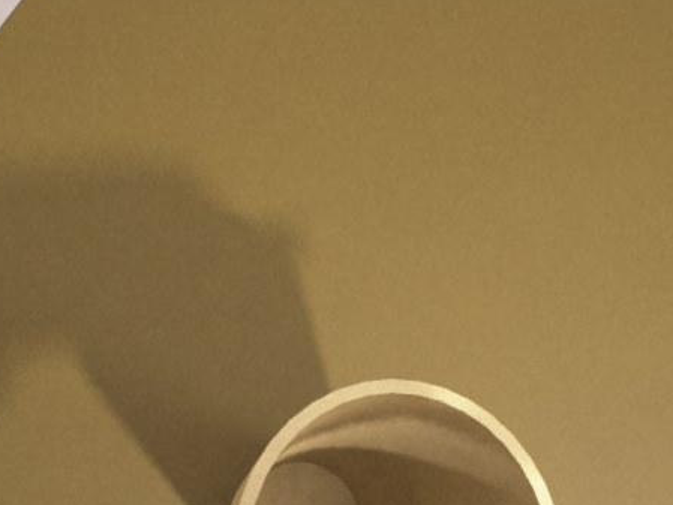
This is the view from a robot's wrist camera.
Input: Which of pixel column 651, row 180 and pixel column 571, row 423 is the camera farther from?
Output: Pixel column 651, row 180.
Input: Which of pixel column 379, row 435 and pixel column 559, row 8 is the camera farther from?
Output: Pixel column 559, row 8.
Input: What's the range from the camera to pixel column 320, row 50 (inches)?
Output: 12.4 inches.
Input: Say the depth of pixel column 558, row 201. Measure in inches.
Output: 12.6 inches.
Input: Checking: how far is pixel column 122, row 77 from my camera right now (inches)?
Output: 11.3 inches.
